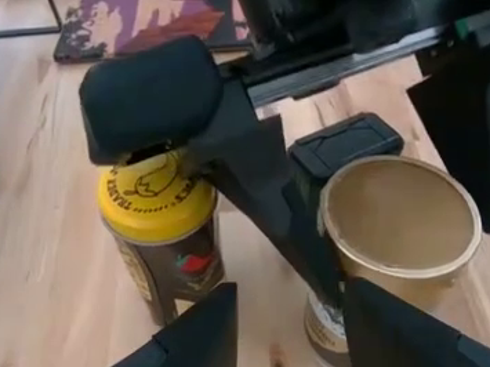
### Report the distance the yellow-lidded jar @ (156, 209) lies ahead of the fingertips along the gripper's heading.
roughly 2.6 in

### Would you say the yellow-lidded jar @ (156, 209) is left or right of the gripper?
left

